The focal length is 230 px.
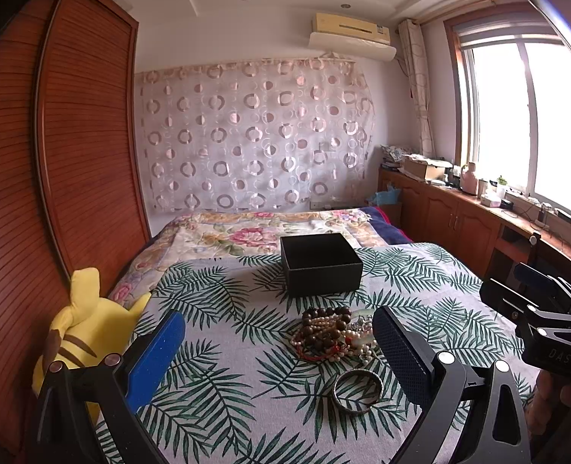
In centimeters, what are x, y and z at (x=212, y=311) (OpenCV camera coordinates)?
(-11.8, 12.8, 34.8)

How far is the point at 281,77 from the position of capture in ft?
5.999

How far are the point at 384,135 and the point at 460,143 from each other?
0.839 m

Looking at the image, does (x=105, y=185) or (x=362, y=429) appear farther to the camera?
(x=105, y=185)

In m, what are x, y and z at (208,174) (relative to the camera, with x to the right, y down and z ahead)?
(-0.723, -0.549, 2.087)

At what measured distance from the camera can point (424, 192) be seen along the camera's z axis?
161.7cm

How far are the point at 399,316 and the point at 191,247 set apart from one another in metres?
1.036

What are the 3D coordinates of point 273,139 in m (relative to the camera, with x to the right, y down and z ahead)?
(-0.103, -0.860, 2.058)

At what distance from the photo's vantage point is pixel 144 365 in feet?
0.209

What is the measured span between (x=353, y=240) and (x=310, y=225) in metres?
0.317

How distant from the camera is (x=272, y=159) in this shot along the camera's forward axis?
2.125 m

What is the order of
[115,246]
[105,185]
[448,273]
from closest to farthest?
[448,273] < [105,185] < [115,246]

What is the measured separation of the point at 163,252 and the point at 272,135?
1.509 meters

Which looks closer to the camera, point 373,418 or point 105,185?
point 373,418

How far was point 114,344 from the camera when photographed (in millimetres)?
414

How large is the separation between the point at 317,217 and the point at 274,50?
66.11 inches

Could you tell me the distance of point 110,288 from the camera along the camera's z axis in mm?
815

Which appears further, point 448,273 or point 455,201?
point 455,201

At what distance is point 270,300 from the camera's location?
0.373m

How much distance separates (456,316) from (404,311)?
0.103 m

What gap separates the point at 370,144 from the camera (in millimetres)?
2170

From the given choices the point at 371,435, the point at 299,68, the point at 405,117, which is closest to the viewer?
the point at 371,435

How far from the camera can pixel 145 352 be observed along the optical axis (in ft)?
0.222
